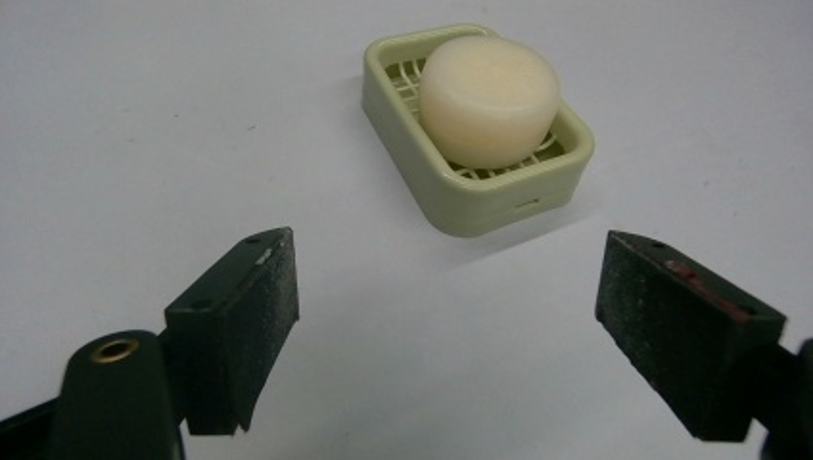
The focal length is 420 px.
Give me the width of the round soap, please.
Options: 0.104 m | 0.064 m
Answer: 0.064 m
